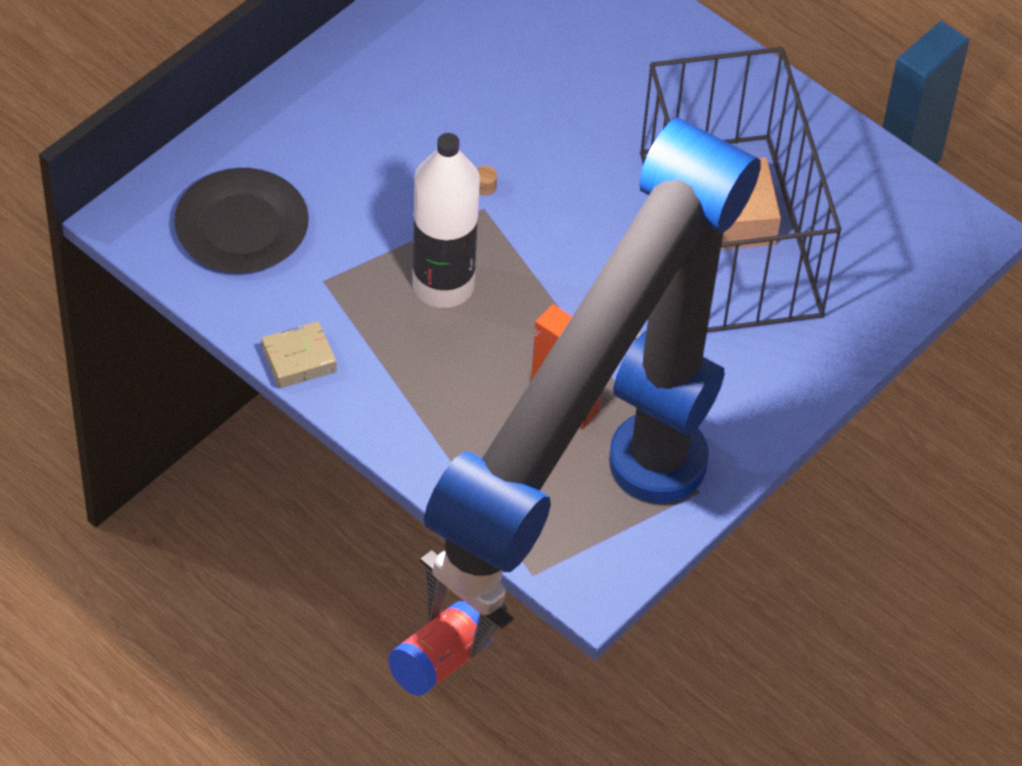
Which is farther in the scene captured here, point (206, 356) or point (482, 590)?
point (206, 356)

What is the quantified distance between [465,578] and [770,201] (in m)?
1.016

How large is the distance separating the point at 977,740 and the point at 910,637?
20.7cm

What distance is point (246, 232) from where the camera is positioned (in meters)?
4.411

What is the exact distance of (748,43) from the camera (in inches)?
183.58

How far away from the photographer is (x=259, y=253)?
4.385m

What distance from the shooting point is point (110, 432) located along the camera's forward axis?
4.893m

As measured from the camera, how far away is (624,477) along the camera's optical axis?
4158 mm

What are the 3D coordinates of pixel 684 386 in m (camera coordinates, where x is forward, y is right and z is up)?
(3.998, 0.223, -0.005)

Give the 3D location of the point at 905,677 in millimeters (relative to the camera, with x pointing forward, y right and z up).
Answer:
(4944, 630, -471)

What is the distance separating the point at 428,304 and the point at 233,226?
309mm

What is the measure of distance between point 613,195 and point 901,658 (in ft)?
3.232

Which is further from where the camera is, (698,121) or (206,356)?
(206,356)

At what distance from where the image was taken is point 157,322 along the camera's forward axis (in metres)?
4.800

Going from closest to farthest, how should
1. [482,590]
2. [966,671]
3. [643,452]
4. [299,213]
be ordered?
[482,590] < [643,452] < [299,213] < [966,671]

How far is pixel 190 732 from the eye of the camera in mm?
4837

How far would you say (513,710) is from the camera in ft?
16.017
